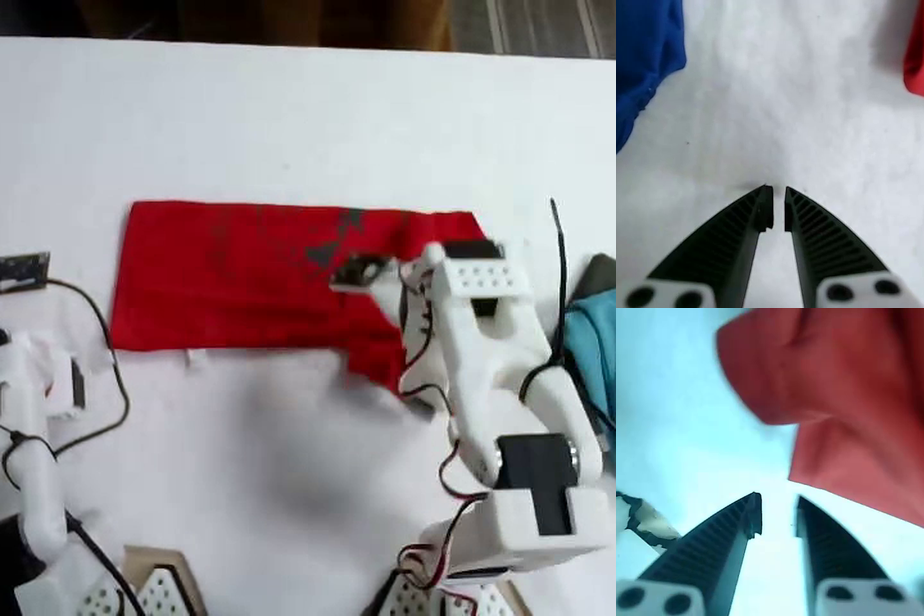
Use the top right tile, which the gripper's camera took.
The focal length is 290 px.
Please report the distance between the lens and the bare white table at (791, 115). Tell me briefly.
Roughly 0.118 meters from the viewpoint.
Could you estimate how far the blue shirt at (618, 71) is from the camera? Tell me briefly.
Somewhere near 0.102 meters.
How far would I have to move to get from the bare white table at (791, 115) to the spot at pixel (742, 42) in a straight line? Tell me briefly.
It's about 0.033 meters.
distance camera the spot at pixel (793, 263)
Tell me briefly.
0.141 meters, roughly.
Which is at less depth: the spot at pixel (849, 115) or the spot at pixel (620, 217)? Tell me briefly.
The spot at pixel (849, 115), by the look of it.
